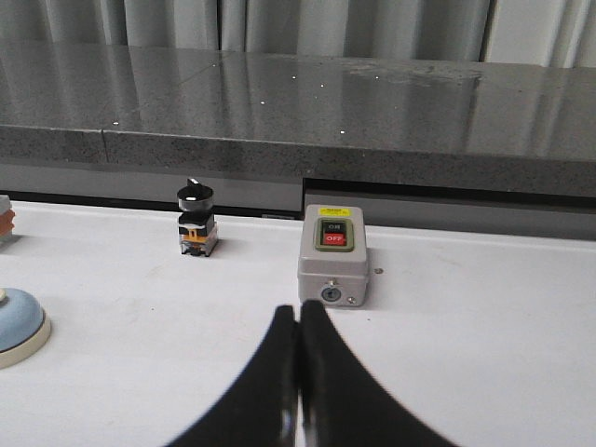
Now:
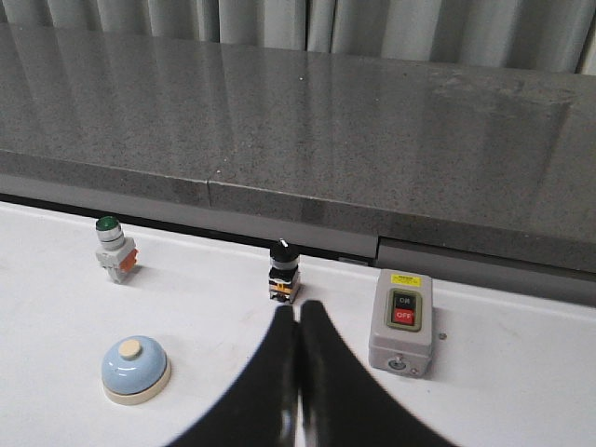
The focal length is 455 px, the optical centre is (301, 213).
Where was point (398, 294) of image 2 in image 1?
[326, 222]
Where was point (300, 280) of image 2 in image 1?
[217, 235]
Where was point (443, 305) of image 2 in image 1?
[377, 245]
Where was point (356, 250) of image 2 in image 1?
[280, 205]
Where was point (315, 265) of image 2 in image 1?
[234, 222]
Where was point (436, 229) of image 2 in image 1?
[362, 162]
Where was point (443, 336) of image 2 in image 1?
[379, 271]
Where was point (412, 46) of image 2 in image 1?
[325, 45]
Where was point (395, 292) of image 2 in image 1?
[323, 221]
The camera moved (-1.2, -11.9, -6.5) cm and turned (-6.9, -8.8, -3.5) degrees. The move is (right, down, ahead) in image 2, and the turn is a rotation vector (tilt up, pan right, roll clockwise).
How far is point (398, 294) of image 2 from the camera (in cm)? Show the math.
In image 1: (326, 222)
Lens distortion: small
Corrected for the turn = (326, 222) rotated by (6.9, 8.8, 3.5) degrees = (399, 170)
Disparity in y = 170 - 294 = -124 px
Pixels from centre = 170 - 213 = -43 px
Depth = (focal length · move down - pixels from centre · move ahead) / disparity = (455 · (-11.9) - (-43) · (-6.5)) / (-124) = (-5414.5 - 279.5) / (-124) = -5694 / (-124) = 45.9 cm
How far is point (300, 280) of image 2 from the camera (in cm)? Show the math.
In image 1: (217, 235)
Lens distortion: small
Corrected for the turn = (217, 235) rotated by (6.9, 8.8, 3.5) degrees = (288, 177)
Disparity in y = 177 - 280 = -103 px
Pixels from centre = 177 - 213 = -36 px
Depth = (focal length · move down - pixels from centre · move ahead) / disparity = (455 · (-11.9) - (-36) · (-6.5)) / (-103) = (-5414.5 - 234) / (-103) = -5648.5 / (-103) = 54.8 cm
